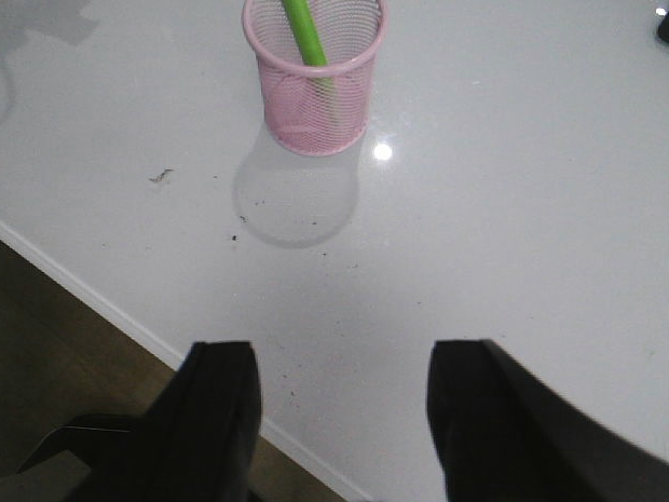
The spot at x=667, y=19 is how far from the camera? Approximately 46 cm
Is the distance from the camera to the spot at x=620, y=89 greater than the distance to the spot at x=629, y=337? Yes
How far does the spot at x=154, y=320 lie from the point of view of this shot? Approximately 35 cm
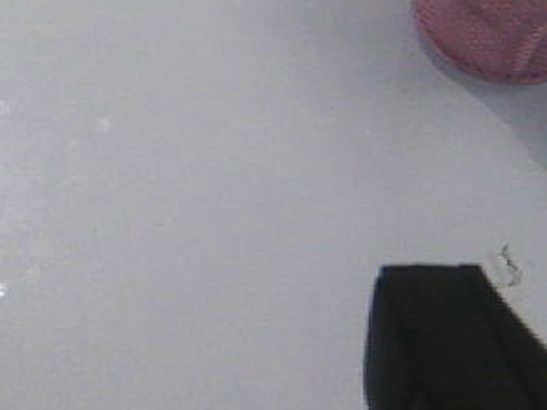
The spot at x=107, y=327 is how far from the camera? Approximately 36 cm
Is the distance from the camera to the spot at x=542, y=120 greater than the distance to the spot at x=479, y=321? Yes
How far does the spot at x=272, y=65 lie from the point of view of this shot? Approximately 42 cm
